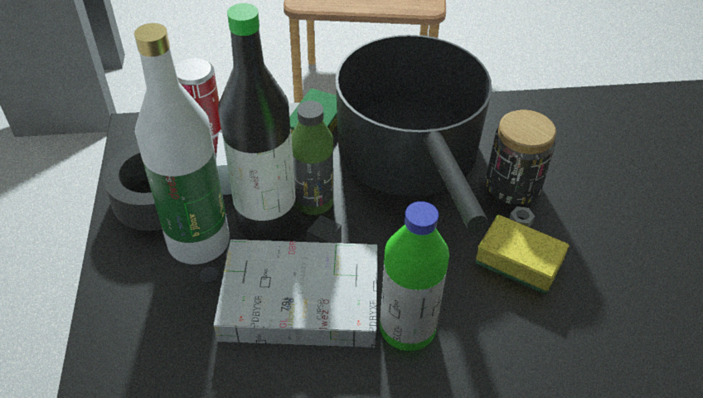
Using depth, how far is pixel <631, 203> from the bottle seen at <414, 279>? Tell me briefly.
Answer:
Straight line: 15.7 inches.
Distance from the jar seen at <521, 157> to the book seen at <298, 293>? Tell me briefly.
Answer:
They're about 12.3 inches apart.
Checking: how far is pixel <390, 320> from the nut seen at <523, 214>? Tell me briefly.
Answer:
10.2 inches or so.
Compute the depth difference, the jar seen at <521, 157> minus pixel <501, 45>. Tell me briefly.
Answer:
Something like -67.7 inches.
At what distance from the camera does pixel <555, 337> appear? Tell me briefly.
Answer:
Close to 31.1 inches.
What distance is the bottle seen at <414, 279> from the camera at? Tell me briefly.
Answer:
About 26.8 inches from the camera.
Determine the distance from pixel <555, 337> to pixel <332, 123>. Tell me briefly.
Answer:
16.6 inches or so.
